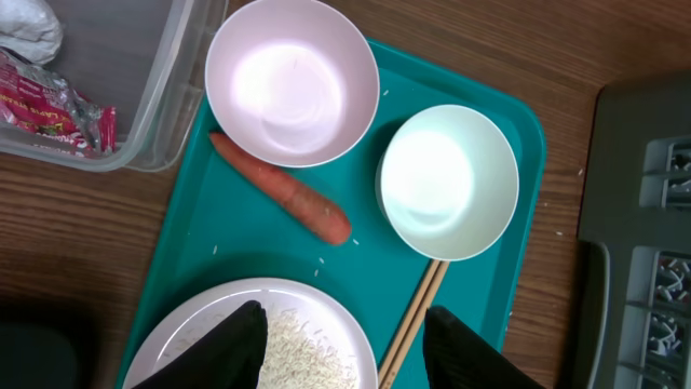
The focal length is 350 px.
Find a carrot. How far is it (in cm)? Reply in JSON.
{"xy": [315, 211], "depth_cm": 26.4}
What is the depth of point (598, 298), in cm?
33.3
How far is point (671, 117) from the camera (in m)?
0.299
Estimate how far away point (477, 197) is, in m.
0.302
